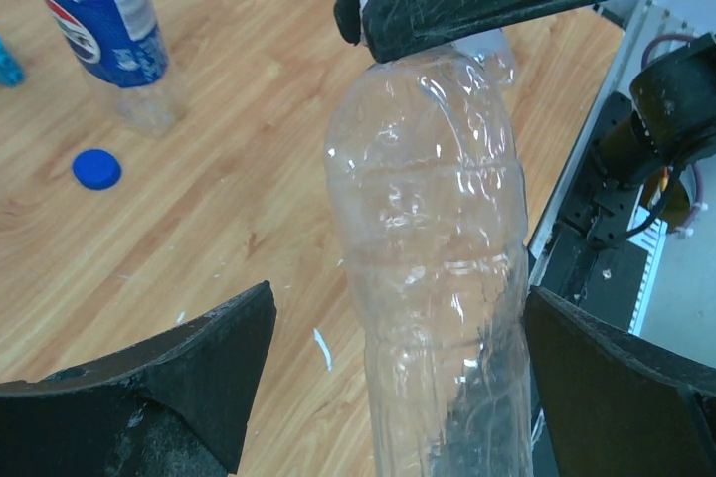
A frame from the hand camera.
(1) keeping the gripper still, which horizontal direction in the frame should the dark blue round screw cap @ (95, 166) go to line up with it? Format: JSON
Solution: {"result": "right"}
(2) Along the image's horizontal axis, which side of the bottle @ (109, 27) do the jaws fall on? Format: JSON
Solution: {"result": "right"}
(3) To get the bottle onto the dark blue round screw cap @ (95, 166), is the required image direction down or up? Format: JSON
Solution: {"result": "down"}
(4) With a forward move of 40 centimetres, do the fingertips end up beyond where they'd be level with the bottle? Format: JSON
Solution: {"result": true}
